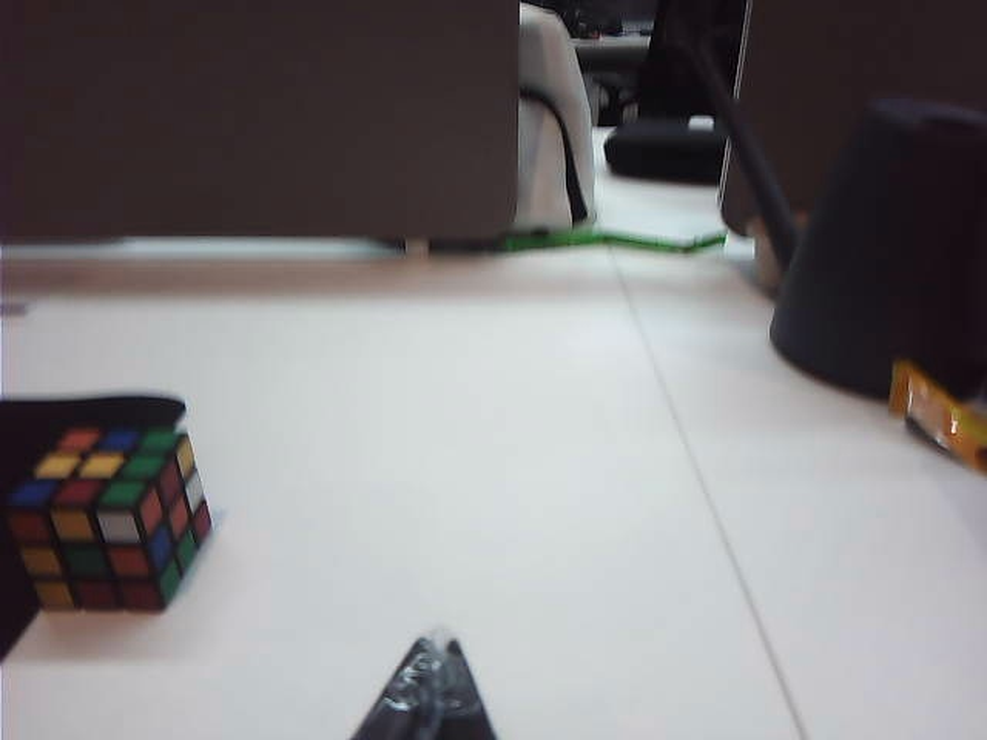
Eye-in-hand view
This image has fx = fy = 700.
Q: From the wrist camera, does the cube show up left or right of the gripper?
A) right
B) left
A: B
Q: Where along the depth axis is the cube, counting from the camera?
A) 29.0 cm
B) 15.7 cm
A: A
